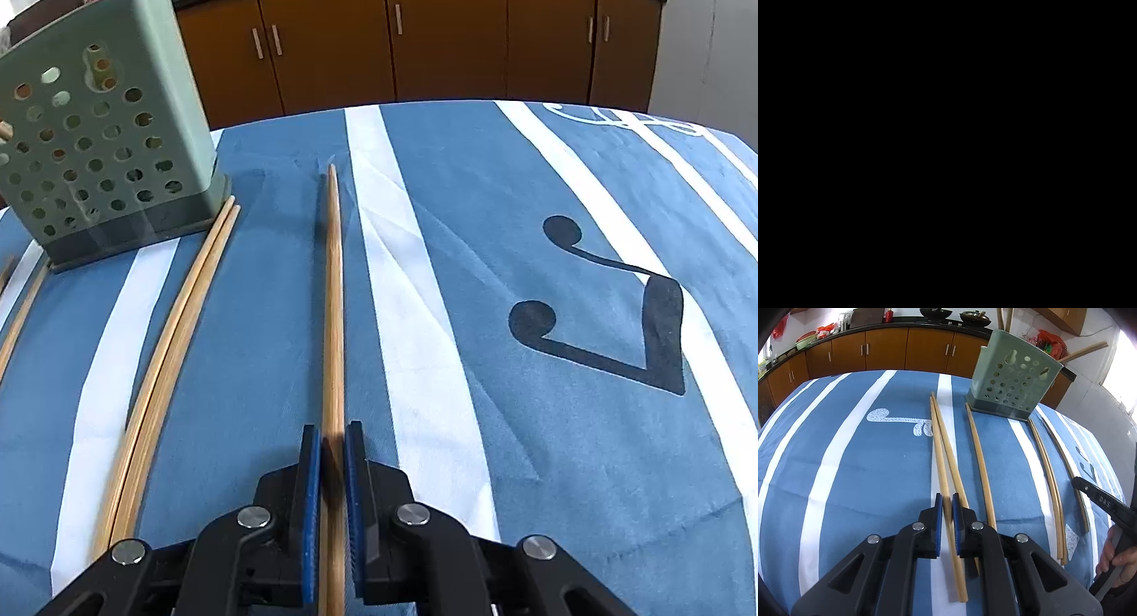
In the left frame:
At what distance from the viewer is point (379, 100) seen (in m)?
1.273

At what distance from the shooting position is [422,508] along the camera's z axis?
77 millimetres

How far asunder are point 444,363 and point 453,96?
140.9cm

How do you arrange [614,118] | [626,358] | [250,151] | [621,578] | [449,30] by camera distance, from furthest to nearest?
1. [449,30]
2. [614,118]
3. [250,151]
4. [626,358]
5. [621,578]

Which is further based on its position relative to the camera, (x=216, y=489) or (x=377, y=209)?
(x=377, y=209)

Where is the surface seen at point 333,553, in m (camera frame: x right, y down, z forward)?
(-0.012, 0.072, 0.104)

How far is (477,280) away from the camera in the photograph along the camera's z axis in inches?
6.96

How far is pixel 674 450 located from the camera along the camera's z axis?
11.7 centimetres

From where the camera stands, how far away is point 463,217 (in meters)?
0.209

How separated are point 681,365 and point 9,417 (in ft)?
1.042

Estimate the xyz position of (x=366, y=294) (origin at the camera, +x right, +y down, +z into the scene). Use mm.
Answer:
(-5, -6, 174)

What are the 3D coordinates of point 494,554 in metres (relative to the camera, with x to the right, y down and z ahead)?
(0.025, 0.048, 0.068)

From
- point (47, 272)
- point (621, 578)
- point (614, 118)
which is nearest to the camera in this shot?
point (621, 578)

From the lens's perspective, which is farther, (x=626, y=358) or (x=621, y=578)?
(x=626, y=358)

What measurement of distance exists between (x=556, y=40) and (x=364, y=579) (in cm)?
163.9

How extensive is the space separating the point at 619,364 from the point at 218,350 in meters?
0.164

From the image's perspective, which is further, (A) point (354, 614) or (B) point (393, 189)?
(B) point (393, 189)

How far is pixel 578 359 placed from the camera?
0.146 m

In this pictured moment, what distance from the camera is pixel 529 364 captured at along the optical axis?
0.147 m

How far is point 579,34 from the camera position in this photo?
1.124 metres

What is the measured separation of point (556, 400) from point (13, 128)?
281 mm

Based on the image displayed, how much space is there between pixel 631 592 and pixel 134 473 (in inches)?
6.94

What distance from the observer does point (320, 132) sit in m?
0.287
